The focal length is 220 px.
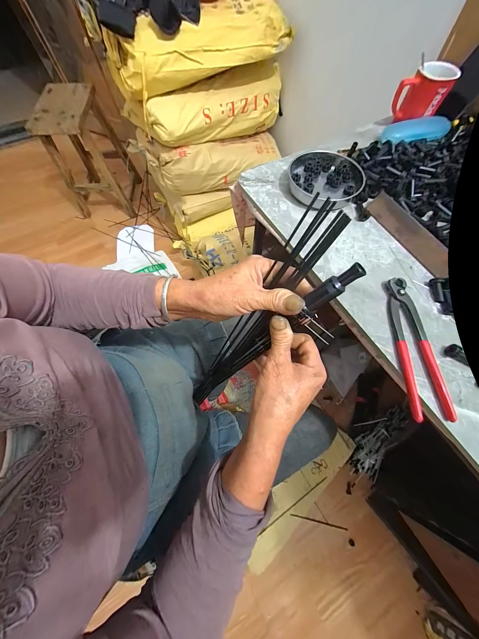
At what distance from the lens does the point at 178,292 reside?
237mm

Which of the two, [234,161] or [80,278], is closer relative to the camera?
[80,278]

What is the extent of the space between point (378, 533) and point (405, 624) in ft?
0.928

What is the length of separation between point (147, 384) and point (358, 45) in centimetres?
143.5

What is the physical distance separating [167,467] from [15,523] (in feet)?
0.581

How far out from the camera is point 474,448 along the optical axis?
260 millimetres

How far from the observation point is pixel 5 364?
0.522 feet

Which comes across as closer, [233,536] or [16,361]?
[16,361]

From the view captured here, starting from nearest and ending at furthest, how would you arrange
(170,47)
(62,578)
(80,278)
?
(62,578) < (80,278) < (170,47)

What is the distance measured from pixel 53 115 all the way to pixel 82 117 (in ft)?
0.425

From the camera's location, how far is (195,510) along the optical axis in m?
0.219

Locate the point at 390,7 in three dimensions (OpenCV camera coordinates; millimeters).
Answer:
(531, -1093, 759)

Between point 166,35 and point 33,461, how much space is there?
3.737 ft

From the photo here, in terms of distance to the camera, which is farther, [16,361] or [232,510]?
[232,510]

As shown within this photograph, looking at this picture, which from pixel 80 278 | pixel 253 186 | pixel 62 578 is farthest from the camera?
pixel 253 186

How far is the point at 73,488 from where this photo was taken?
0.517 feet

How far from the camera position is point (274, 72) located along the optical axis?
37.40 inches

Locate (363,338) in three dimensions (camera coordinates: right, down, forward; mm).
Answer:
(189, 29, 330)

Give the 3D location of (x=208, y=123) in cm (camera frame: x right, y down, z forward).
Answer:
(-12.6, -80.1, 88.4)

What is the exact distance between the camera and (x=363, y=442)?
910 mm

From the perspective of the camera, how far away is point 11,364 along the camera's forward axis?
0.163m

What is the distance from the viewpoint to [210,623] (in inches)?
7.02

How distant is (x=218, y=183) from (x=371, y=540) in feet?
5.334
